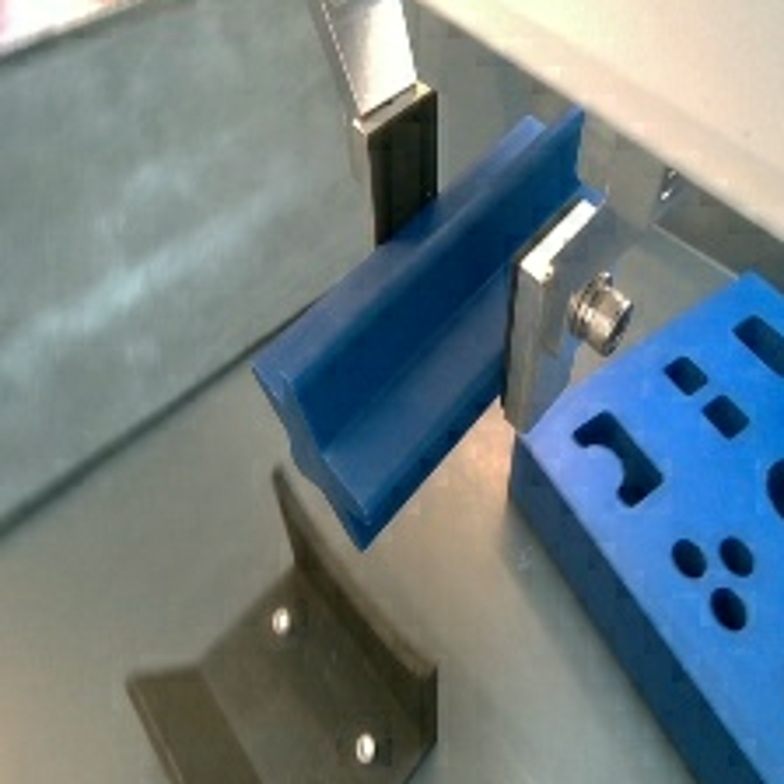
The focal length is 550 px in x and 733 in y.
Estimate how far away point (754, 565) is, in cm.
29.0
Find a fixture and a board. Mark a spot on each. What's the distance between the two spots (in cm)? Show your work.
Fixture: at (299, 701), depth ≈ 29.7 cm
Board: at (754, 544), depth ≈ 29.6 cm
Difference in the image plane ≈ 25.7 cm
Depth difference = 29.7 - 29.6 = 0.1 cm
Distance = sqrt(difference in the image plane^2 + depth difference^2) = sqrt(25.7^2 + 0.1^2) = 25.7 cm
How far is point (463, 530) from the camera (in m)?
0.360
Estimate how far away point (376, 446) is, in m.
0.115
